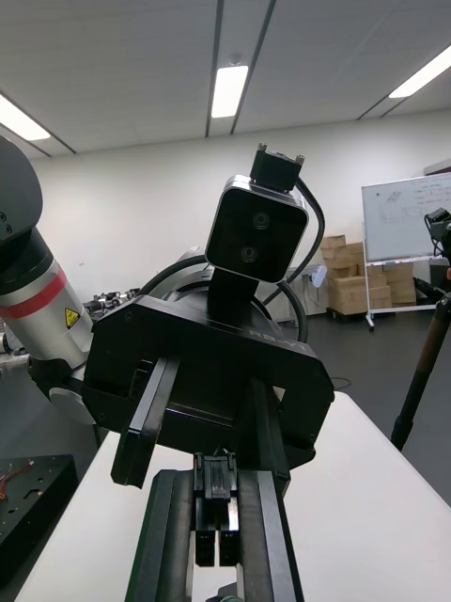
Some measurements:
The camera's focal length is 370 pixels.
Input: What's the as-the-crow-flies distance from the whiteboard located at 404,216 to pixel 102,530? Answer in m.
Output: Just about 4.30 m.
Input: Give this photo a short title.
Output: Robot arm and gripper over a white table
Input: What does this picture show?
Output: A robot arm with a black gripper and a mounted camera faces the viewer over a white table, in a room with a whiteboard and cardboard boxes at the back.
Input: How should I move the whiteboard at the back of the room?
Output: Roll it gently by its frame
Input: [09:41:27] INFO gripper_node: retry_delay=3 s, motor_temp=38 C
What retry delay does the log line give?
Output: 3 s
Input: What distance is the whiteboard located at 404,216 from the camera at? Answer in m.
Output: Roughly 4.07 m from the viewpoint.
